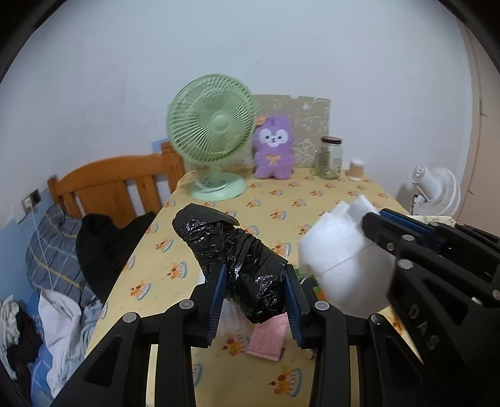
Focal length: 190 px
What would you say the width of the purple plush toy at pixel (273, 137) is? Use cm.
12.4 centimetres
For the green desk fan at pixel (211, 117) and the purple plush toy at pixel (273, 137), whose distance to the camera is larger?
the purple plush toy
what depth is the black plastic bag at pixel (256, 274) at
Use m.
0.111 metres
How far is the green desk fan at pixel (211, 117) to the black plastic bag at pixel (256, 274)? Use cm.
35.9 centimetres
